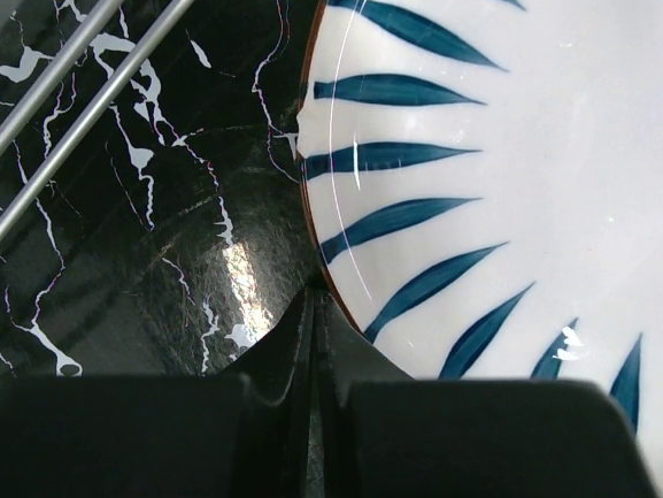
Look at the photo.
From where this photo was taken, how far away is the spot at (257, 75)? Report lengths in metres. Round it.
0.14 metres.

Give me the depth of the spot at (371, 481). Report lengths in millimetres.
34 millimetres.

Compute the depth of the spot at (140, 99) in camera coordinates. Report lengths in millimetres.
147 millimetres.

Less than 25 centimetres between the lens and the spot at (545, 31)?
Yes.

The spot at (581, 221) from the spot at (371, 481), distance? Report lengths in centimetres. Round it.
13 centimetres.

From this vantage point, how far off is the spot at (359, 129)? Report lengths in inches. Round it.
5 inches.

